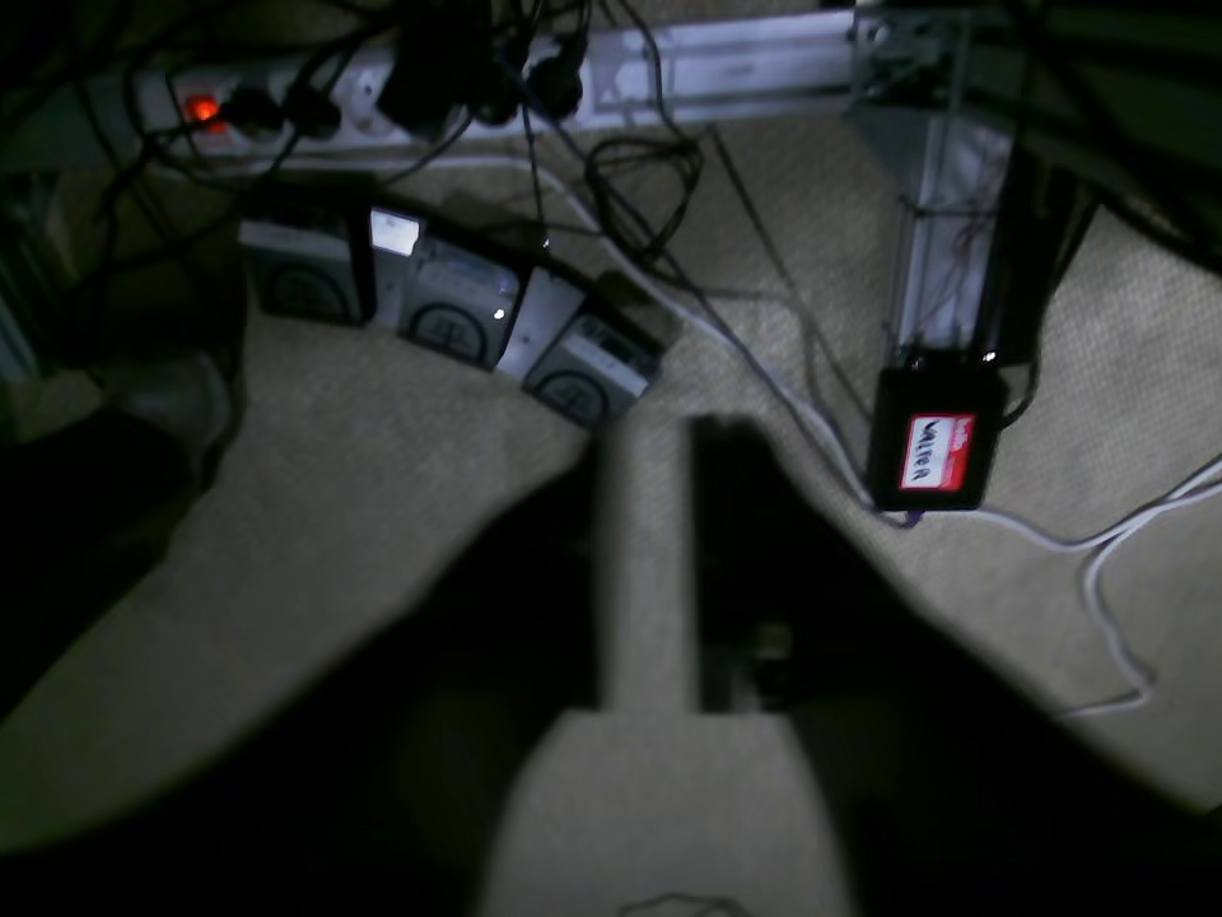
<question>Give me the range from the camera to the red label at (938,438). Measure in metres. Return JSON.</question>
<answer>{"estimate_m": 0.585}</answer>
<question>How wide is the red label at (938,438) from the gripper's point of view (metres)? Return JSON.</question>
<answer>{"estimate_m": 0.057}</answer>
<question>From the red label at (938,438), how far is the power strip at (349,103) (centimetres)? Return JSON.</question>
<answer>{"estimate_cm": 50.6}</answer>
